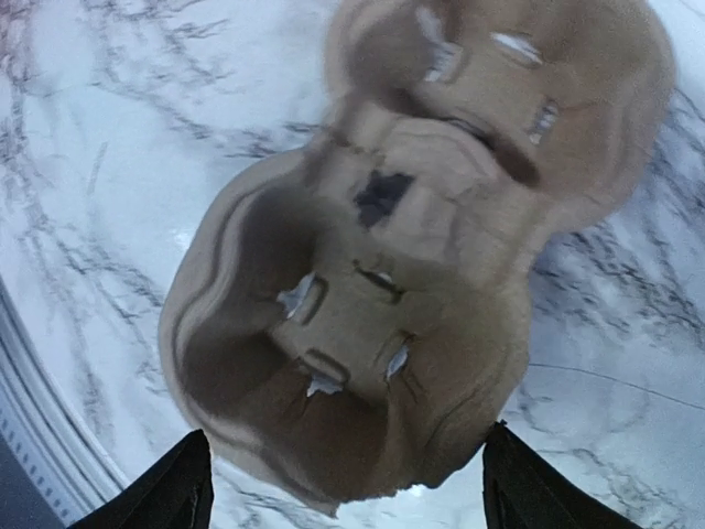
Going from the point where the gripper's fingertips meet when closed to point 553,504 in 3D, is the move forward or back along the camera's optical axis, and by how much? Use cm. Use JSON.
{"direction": "back", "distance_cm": 3.8}

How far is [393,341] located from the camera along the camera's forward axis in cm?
12.1

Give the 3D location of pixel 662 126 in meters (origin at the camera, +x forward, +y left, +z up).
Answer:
(0.116, -0.137, 0.058)

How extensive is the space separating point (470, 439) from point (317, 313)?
63mm

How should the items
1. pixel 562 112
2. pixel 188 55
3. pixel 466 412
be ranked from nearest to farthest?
pixel 466 412 < pixel 562 112 < pixel 188 55

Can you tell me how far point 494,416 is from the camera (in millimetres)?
90

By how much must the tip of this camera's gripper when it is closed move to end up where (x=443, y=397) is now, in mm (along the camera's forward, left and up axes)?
(1, -25, 16)

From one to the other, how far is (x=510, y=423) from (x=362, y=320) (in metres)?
0.078

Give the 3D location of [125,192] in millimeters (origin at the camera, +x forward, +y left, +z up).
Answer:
(165, 108, 34)

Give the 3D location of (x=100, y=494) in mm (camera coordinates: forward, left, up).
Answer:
(183, 161, -154)

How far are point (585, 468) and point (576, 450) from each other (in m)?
0.013

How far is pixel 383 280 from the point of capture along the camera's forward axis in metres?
0.122

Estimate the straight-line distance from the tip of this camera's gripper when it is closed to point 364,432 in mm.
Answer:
18

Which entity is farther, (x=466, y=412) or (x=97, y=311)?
(x=97, y=311)

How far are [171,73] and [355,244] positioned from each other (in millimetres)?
130

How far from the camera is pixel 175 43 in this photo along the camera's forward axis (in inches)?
6.22

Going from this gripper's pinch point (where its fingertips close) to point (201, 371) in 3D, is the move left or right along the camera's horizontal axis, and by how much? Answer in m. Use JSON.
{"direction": "left", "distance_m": 0.043}

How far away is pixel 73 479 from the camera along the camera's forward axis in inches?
7.39

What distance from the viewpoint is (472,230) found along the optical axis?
0.103 m

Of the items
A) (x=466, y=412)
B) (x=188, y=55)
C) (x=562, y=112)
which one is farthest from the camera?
(x=188, y=55)

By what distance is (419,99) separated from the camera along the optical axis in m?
0.132

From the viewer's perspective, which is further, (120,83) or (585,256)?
(120,83)

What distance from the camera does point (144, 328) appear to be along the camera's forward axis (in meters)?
0.164

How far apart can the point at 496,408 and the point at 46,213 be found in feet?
0.800

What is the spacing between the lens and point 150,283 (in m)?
0.163

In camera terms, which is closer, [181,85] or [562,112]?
[562,112]

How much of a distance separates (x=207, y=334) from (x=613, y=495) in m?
0.190
